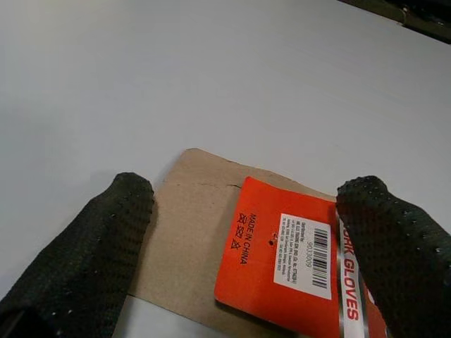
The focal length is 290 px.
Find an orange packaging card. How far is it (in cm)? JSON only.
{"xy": [289, 270], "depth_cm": 9.5}
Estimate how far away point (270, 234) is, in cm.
10.4
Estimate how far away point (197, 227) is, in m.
0.106
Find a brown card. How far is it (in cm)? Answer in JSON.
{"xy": [196, 197], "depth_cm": 11.7}
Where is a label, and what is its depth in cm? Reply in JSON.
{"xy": [303, 258], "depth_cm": 9.9}
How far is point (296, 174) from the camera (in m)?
0.138
